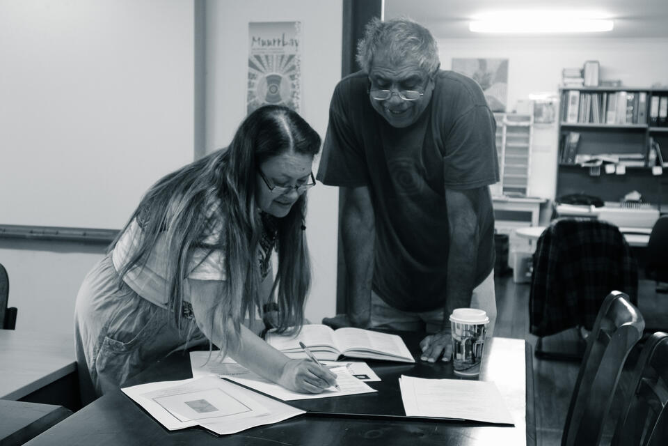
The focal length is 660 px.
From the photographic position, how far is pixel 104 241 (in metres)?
3.05

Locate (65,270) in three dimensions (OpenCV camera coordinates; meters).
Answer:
(-1.28, 0.22, 3.15)

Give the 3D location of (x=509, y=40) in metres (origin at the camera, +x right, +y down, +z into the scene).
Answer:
(1.97, -2.05, 7.41)

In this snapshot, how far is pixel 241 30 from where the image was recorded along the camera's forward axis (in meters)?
2.89

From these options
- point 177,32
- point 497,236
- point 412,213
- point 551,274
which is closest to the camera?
point 412,213

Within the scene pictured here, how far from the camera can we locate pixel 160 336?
5.03 ft

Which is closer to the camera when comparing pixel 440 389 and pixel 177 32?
pixel 440 389

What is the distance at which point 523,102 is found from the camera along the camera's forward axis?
24.0ft

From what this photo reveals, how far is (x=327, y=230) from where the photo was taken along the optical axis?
2.88m

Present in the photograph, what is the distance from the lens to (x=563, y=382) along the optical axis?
3.52m

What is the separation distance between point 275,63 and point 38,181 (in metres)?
1.27

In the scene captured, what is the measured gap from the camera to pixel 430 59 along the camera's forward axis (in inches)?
67.0

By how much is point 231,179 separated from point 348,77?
66 centimetres

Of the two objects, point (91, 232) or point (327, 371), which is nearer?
point (327, 371)

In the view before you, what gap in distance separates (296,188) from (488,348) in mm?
635

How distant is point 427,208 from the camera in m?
1.92

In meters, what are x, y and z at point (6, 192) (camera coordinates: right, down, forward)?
(-1.56, -0.14, 3.15)

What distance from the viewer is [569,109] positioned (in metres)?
7.01

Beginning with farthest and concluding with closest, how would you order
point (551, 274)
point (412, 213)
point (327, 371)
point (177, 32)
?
1. point (551, 274)
2. point (177, 32)
3. point (412, 213)
4. point (327, 371)

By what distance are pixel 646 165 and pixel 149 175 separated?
5.56m

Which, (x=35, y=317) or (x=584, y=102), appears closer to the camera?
(x=35, y=317)

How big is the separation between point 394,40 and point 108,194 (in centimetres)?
186

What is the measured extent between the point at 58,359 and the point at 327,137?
961mm
